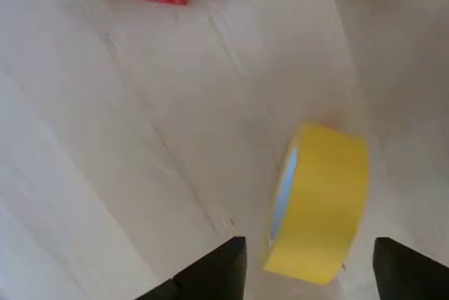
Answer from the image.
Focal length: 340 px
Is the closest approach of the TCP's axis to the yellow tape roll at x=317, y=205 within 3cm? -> yes
